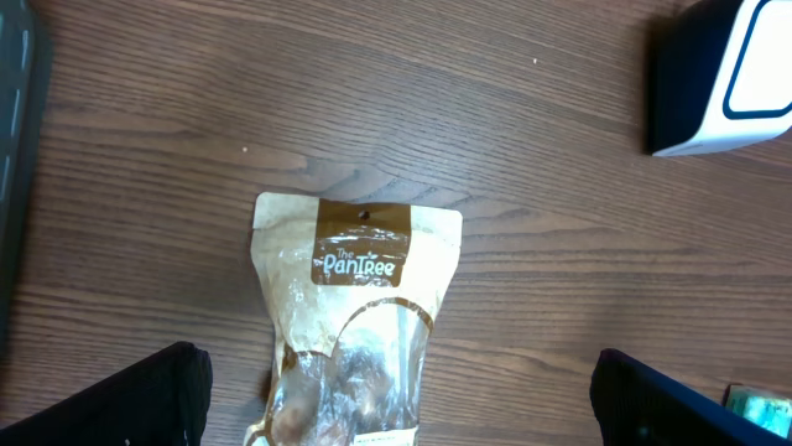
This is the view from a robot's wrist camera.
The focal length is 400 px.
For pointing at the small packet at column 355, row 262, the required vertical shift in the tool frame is down.
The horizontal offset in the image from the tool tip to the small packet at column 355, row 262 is 2.9 centimeters left.
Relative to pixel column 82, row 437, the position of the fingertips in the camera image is higher.
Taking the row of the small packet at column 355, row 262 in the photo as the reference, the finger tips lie below it.
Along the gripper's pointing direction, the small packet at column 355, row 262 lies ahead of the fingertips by 17.6 centimeters.
